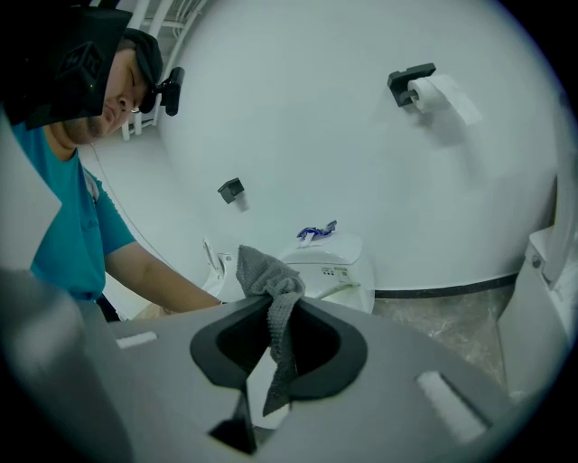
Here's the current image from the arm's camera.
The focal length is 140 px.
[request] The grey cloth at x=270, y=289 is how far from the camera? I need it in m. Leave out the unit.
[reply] 0.097
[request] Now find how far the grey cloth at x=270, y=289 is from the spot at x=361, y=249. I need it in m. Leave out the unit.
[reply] 0.463
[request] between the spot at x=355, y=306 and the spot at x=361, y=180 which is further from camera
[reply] spot at x=361, y=180
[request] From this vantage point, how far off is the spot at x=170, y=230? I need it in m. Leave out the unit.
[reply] 1.382
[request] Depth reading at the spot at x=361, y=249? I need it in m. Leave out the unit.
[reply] 0.460
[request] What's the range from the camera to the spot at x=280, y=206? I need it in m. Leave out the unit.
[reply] 0.856
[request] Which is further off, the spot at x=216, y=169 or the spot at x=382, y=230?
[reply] spot at x=216, y=169
